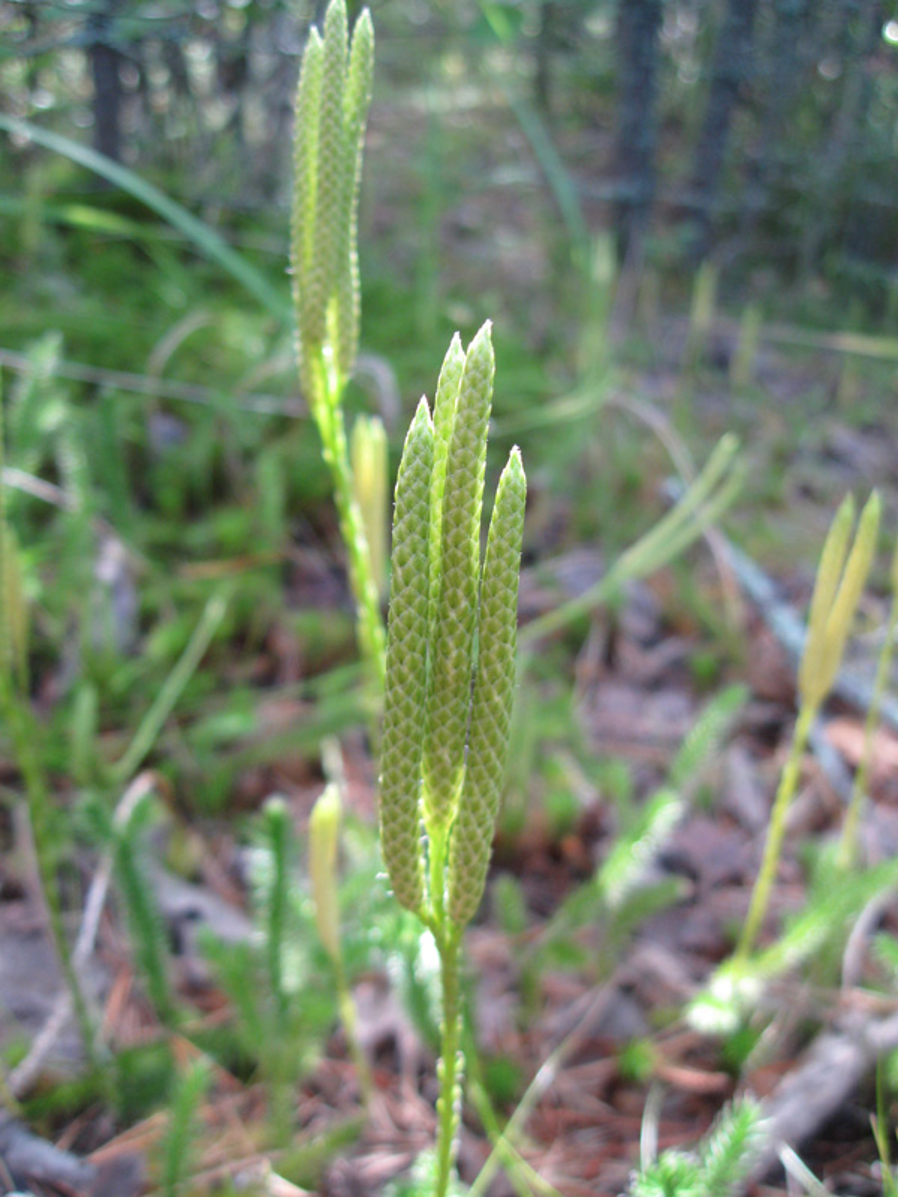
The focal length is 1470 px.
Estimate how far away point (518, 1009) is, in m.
0.247
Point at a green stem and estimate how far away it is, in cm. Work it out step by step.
Pixel: (352, 525)
Opposite edges: (322, 355), (382, 687)
Size in the image = sqrt((382 - 322)^2 + (687 - 355)^2) = 337 px
True size: about 4.1 cm
Depth = focal length * true size / size in the image = 1470 * 4.1 / 337 = 17.9 cm
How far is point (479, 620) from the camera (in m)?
0.132
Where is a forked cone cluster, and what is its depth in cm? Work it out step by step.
Pixel: (448, 647)
Opposite edges: (439, 925), (457, 337)
Size in the image = sqrt((457 - 439)^2 + (925 - 337)^2) = 588 px
True size: about 5.3 cm
Depth = focal length * true size / size in the image = 1470 * 5.3 / 588 = 13.2 cm
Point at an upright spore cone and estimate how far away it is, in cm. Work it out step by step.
Pixel: (455, 584)
Opposite edges: (437, 826), (487, 323)
Size in the image = sqrt((487 - 437)^2 + (826 - 323)^2) = 505 px
True size: about 4.5 cm
Depth = focal length * true size / size in the image = 1470 * 4.5 / 505 = 13.1 cm
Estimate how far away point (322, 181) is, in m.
0.160
